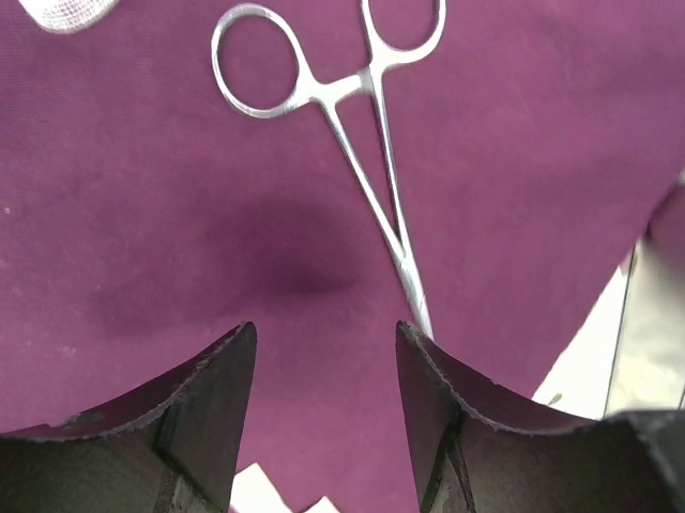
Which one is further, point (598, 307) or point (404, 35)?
point (598, 307)

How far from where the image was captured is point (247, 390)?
13.5cm

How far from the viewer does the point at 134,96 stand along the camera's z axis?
0.120 meters

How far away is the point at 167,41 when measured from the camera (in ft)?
0.383

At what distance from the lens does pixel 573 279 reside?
0.670 feet

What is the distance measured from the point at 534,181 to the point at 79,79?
16.3 centimetres

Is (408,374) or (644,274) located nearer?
(408,374)

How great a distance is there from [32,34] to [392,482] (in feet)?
0.819

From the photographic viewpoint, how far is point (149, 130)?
125 millimetres

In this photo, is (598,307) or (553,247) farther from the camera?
(598,307)

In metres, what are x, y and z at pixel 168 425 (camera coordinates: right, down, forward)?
(-0.032, 0.029, 0.073)

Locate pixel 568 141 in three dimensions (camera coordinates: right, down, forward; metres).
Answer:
(0.089, -0.048, 0.168)

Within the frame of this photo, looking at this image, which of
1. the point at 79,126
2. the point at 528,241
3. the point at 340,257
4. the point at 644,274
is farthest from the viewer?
the point at 644,274

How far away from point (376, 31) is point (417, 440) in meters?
0.122

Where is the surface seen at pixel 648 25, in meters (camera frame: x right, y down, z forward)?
(0.112, -0.088, 0.155)

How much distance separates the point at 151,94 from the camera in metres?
0.121

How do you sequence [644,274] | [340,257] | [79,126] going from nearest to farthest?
[79,126], [340,257], [644,274]

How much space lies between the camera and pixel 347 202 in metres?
0.153

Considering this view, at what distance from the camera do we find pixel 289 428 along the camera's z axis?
195mm

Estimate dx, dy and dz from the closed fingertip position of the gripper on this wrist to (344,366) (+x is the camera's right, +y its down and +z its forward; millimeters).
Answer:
(6, 23, 40)

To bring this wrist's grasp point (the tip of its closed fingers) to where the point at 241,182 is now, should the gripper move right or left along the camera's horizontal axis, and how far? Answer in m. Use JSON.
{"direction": "left", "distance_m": 0.028}

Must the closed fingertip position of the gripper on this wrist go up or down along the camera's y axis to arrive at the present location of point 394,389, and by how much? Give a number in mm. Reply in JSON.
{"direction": "down", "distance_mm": 39}

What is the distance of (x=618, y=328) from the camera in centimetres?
23.5

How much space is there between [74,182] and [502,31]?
0.148m

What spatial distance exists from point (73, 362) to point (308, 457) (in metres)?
0.116

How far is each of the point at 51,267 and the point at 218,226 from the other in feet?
0.180

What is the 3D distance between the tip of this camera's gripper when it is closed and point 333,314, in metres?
0.026
